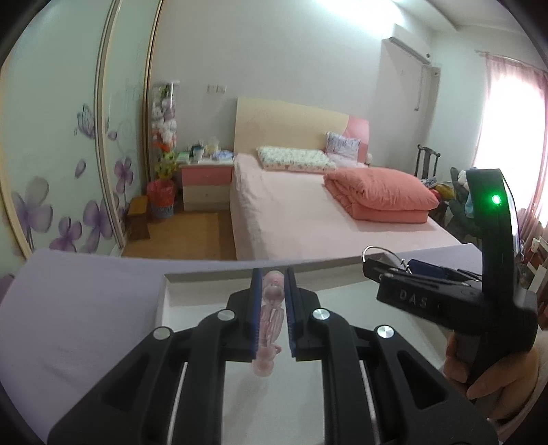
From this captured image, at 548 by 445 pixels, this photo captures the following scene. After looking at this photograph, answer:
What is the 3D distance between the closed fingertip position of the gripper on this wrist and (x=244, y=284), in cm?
13.0

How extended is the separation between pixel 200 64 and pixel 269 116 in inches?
34.11

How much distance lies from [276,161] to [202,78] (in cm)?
108.9

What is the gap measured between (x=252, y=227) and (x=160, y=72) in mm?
1766

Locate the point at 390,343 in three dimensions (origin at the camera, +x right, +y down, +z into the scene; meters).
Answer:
(0.042, 0.042, 0.057)

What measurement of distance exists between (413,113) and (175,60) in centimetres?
295.4

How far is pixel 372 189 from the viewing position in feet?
3.50

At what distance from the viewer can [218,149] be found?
73.38 inches

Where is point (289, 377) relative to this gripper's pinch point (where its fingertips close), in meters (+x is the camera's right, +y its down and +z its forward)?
(0.016, 0.115, 0.035)

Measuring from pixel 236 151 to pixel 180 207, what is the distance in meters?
0.76

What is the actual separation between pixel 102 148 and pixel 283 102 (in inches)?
62.78

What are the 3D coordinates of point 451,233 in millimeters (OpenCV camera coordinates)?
(1804, 99, 1564)

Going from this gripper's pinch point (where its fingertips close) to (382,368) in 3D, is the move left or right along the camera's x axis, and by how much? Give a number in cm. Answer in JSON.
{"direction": "right", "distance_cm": 3.6}

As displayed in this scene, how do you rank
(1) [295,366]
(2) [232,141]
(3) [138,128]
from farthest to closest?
(2) [232,141], (3) [138,128], (1) [295,366]

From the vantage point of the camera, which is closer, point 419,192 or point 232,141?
point 419,192

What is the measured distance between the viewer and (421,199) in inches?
43.78

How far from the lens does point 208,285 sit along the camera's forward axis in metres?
0.24

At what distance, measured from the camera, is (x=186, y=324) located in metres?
0.19

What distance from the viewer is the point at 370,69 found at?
1754 mm

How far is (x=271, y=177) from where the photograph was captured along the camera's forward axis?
1514mm

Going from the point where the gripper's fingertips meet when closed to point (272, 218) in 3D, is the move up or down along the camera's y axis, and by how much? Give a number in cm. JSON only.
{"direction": "up", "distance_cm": 6.1}

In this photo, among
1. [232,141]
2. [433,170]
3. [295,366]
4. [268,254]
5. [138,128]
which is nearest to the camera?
[295,366]

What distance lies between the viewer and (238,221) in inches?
51.87

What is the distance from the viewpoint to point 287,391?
151 mm

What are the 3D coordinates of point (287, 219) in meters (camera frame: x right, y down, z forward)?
(0.070, -0.022, 1.057)

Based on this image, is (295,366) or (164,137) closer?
(295,366)
